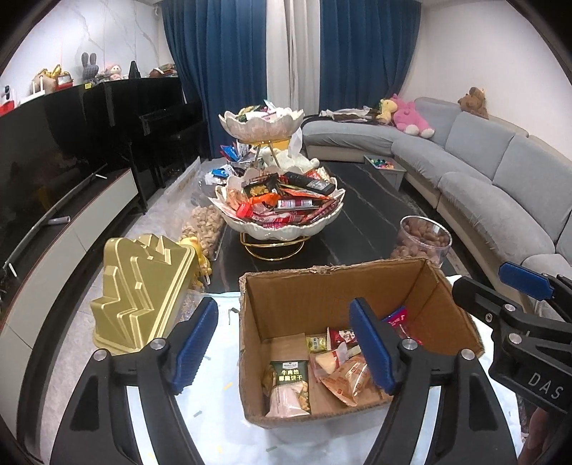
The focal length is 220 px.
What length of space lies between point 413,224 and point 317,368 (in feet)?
0.934

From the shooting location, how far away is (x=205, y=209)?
587 millimetres

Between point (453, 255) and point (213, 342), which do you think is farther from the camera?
point (453, 255)

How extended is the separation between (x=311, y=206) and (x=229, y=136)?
220.3 centimetres

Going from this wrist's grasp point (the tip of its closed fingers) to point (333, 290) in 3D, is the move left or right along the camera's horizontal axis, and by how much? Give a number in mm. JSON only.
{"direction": "right", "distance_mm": 59}

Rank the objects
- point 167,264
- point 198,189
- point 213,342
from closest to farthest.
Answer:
point 167,264 → point 213,342 → point 198,189

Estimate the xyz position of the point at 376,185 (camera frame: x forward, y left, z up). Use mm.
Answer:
(758, -348, 219)

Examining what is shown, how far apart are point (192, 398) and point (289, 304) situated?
203 mm

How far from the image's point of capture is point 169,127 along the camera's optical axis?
147.1 cm

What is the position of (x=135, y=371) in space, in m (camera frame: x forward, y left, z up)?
(0.061, 0.059, -0.051)

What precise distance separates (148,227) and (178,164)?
0.712 metres

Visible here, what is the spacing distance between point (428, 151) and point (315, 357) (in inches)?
61.93

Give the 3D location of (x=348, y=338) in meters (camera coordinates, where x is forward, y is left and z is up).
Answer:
(0.291, -0.095, -0.139)

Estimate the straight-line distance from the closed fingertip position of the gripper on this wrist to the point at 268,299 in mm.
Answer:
124

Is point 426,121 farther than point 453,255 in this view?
Yes

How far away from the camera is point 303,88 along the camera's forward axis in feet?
6.557

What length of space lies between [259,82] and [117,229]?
1945mm

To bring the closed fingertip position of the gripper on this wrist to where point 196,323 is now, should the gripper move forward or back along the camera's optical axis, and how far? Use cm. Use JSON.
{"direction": "back", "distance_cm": 3.6}

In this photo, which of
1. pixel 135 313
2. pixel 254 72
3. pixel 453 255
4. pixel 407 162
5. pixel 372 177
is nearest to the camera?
pixel 135 313

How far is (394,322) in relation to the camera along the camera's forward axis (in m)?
0.280

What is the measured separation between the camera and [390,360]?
2.73 inches

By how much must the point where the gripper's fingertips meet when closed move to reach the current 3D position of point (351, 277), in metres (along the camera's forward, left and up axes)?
(0.110, -0.077, -0.004)

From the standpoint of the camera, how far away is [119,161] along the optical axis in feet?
4.024

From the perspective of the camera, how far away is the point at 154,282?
0.813ft

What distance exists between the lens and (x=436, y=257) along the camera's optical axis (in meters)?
0.278

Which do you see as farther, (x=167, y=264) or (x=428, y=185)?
(x=428, y=185)

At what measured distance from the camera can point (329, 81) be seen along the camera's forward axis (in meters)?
1.925
